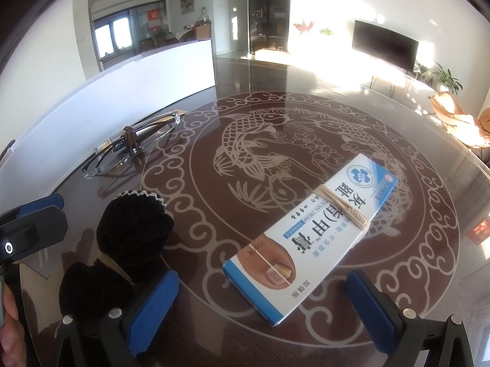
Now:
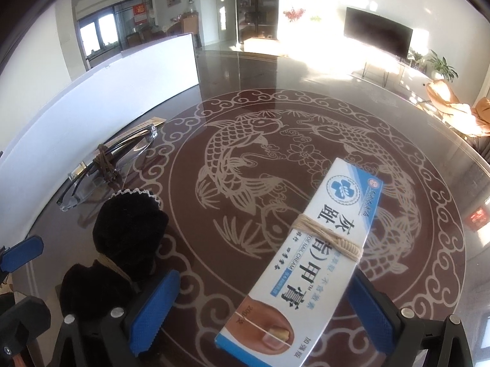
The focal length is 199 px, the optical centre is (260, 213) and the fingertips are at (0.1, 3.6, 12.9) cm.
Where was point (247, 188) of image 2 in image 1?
[257, 162]
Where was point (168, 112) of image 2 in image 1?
[188, 106]
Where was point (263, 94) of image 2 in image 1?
[273, 95]
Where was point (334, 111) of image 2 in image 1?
[335, 111]
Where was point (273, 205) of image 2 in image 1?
[279, 175]
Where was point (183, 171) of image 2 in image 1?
[203, 149]
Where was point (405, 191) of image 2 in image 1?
[396, 173]
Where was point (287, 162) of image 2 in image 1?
[292, 145]
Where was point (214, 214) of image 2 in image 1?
[229, 179]
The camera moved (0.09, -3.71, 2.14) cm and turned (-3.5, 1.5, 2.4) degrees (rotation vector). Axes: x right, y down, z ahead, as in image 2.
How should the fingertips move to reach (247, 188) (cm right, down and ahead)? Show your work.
In image 1: (257, 162)
Lens distortion: small
Without the rotation = (257, 162) rotated by (3.5, -1.5, -2.4) degrees = (249, 149)
Disparity in y = 149 - 188 = -39 px
Pixels from centre = 149 - 213 = -64 px
Depth = (focal length · move down - pixels from centre · move ahead) / disparity = (199 · (-3.71) - (-64) · 2.14) / (-39) = (-738.29 - (-136.96)) / (-39) = -601.33 / (-39) = 15.4 cm
Right of the camera = (x - centre x) · depth / focal length = (247 - 260) · 15.4 / 199 = -1.0 cm
Down from the camera = (y - centre y) · depth / focal length = (188 - 213) · 15.4 / 199 = -1.9 cm
Offset = (right, down, depth) - fingertips = (-1.0, -1.9, 15.4) - (0.1, 3.6, 12.9) = (-1.1, -5.5, 2.5) cm
Between the fingers? no
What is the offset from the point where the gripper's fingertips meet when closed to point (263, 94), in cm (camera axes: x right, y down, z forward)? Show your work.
In image 1: (273, 95)
Lens distortion: too large to triangulate
Depth by eye ≈ 24.2 cm
Right of the camera ≈ 0.4 cm
Down from the camera ≈ -16.6 cm
Offset = (right, down, depth) - fingertips = (0.4, -16.6, 24.2) - (0.1, 3.6, 12.9) = (0.3, -20.2, 11.3) cm
Between the fingers? no
